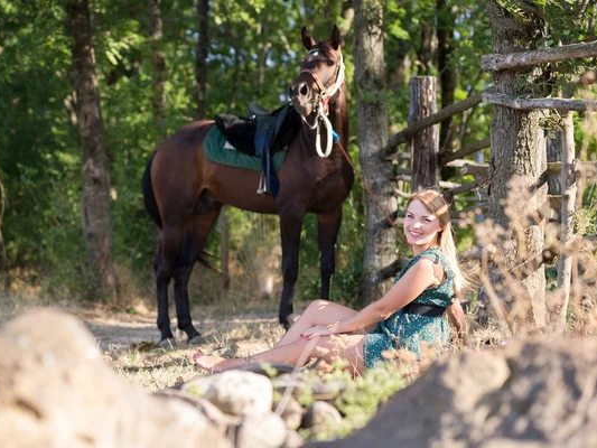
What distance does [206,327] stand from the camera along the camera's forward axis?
349 inches

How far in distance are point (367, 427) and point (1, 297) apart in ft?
30.8

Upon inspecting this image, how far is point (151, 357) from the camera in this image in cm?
659

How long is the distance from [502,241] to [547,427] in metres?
2.91

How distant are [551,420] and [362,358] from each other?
76.1 inches

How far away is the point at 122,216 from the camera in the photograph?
520 inches

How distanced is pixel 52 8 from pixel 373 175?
5.28 m

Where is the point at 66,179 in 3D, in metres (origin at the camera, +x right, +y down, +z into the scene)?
(-3.67, -0.70, 13.30)

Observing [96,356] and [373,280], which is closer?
[96,356]

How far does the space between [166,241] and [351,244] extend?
7.36 ft

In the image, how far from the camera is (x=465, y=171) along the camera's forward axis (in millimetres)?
6632

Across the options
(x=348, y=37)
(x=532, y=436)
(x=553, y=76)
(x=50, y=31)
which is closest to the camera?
(x=532, y=436)

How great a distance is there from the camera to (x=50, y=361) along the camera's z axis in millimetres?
2272

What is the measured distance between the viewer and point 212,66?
14.8m

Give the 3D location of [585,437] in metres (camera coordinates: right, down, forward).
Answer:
(0.75, 0.56, 2.21)

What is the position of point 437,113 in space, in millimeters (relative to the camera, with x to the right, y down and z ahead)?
(1140, -906, 6938)

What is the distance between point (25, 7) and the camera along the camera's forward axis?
38.3 feet

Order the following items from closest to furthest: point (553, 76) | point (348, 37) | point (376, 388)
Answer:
point (376, 388), point (553, 76), point (348, 37)

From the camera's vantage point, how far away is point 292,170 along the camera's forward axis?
7.50 metres

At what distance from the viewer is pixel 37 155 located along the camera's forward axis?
16.3 meters

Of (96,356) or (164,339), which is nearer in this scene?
(96,356)

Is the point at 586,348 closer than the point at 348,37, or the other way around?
the point at 586,348

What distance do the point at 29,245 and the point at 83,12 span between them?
7.52 metres
